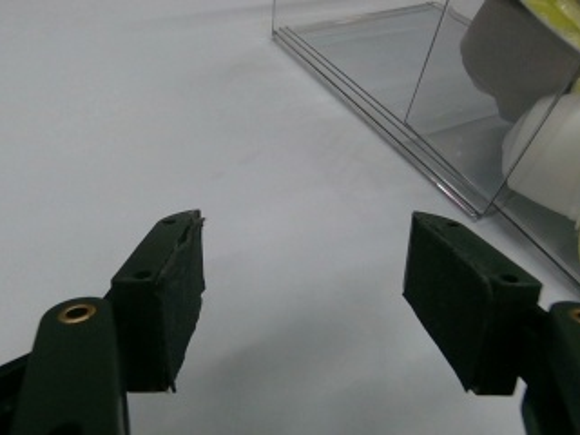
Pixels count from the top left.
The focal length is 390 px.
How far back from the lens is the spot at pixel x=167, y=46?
around 25.5 cm
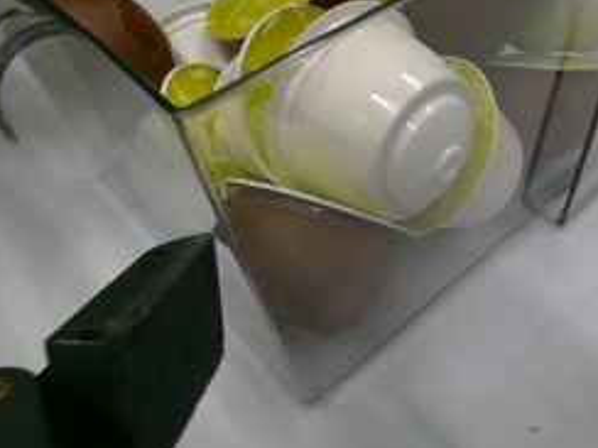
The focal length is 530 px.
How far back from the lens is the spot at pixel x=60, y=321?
around 17.8 cm
